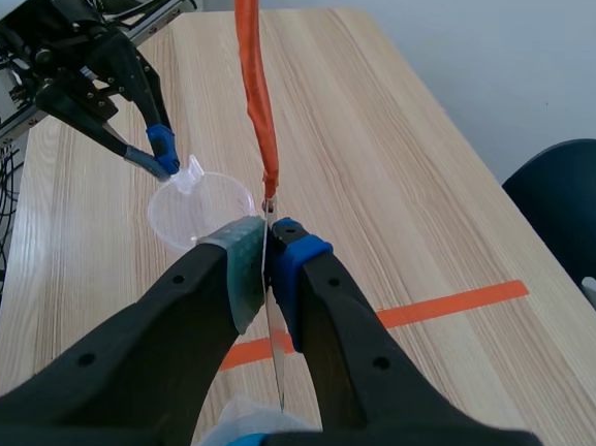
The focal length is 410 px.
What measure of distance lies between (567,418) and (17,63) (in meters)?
0.519

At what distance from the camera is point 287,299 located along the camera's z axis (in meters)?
0.107

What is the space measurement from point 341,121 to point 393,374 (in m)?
0.568

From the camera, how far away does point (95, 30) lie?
0.241 metres

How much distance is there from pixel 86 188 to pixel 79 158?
2.13 inches

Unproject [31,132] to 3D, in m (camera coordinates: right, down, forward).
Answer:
(-0.353, -0.120, 0.537)

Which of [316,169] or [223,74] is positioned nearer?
[316,169]

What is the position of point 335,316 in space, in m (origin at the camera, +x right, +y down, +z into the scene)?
(0.007, 0.018, 0.077)

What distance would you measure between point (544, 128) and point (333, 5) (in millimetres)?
636

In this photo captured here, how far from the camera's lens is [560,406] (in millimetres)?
369

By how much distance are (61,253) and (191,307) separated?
1.367ft

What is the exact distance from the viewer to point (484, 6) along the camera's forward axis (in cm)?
85.1

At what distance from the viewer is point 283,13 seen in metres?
0.785

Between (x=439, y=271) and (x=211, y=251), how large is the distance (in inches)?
15.70

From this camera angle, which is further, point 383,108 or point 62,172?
point 383,108

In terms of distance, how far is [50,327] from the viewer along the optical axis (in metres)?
0.383

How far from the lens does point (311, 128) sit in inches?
23.04

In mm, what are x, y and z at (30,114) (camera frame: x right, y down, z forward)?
(-172, -70, 260)

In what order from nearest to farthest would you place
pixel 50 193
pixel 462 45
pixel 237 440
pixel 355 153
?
pixel 237 440
pixel 50 193
pixel 355 153
pixel 462 45

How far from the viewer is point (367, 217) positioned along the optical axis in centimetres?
49.3

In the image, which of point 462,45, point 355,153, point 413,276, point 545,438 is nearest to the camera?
point 545,438

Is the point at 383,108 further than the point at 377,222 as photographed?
Yes

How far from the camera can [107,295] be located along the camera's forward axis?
0.407m
